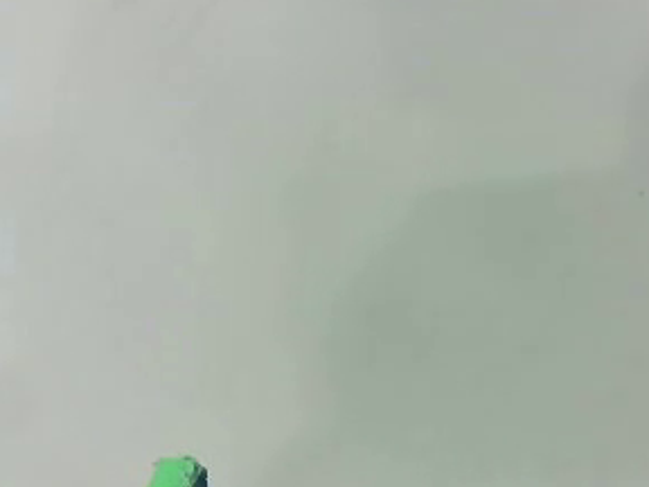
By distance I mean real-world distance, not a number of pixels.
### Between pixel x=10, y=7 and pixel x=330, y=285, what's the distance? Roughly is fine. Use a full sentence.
From pixel x=10, y=7 to pixel x=330, y=285 it is 0.16m.

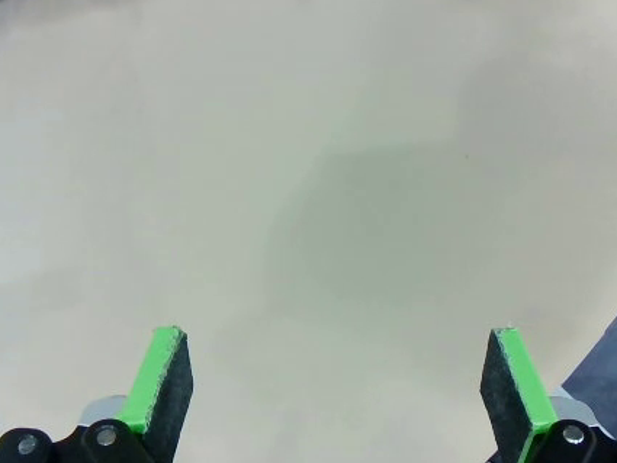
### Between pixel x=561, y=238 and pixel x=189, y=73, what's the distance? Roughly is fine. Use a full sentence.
From pixel x=561, y=238 to pixel x=189, y=73 it is 0.26m.

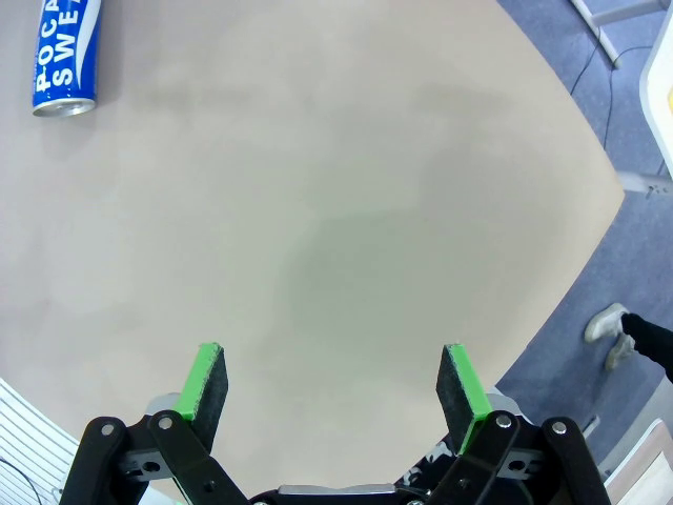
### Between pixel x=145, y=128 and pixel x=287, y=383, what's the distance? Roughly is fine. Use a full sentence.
From pixel x=145, y=128 to pixel x=287, y=383 it is 0.24m.

